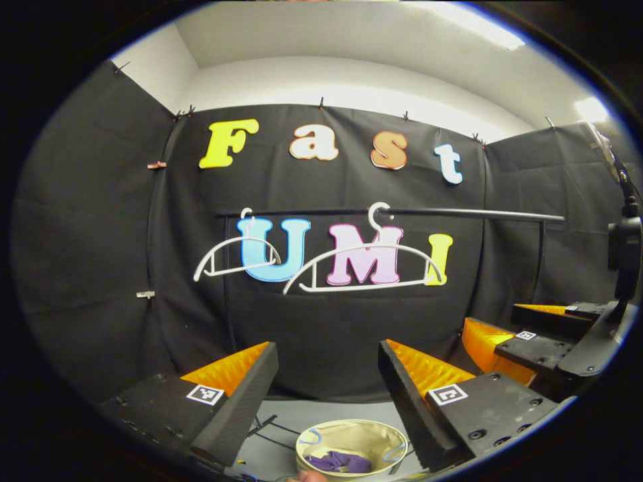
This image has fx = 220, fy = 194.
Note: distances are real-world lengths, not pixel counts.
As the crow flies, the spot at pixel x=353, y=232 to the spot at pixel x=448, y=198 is 23.0 in.
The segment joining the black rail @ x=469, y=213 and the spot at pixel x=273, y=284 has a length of 32.6 in.
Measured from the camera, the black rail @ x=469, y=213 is 13.4 in away.
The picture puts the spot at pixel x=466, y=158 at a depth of 39.3 in.
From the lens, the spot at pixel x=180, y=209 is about 34.9 in away.
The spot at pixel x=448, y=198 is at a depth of 39.0 in.
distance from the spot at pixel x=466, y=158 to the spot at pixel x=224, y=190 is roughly 54.1 in
